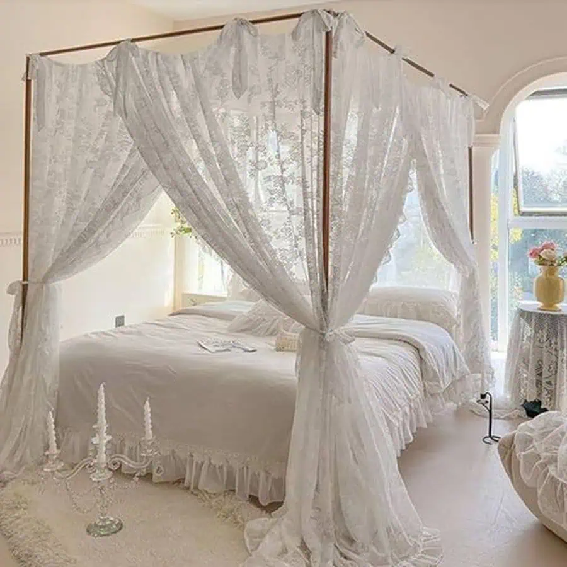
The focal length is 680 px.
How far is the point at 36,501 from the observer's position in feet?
9.73

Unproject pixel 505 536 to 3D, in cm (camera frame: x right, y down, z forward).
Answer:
(91, 103, 277)

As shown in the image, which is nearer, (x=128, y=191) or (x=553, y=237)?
(x=128, y=191)

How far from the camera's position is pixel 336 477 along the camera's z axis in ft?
8.43

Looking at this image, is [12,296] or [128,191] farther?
[12,296]

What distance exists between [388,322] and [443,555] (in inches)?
67.7

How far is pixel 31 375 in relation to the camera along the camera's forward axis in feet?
10.9

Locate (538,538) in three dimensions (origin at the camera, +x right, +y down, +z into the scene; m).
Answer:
(1.04, 1.04, 2.76)

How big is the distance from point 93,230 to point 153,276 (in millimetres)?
2663

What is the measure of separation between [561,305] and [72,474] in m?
3.31

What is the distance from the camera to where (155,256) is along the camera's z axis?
5887 mm

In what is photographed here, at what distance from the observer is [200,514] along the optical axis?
2869mm

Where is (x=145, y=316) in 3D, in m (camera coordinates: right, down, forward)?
(-1.18, 0.28, 5.81)

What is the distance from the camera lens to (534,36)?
4723mm

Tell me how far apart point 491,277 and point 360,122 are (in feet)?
9.66

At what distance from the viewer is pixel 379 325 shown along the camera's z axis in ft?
13.1

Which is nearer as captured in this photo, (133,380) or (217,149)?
(217,149)

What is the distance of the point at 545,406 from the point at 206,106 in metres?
2.80

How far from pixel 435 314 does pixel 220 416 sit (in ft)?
6.26

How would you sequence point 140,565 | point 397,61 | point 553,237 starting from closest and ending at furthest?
point 140,565, point 397,61, point 553,237

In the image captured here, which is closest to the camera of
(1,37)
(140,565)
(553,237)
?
(140,565)

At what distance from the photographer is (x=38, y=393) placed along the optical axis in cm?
332

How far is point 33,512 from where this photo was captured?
2.87 metres
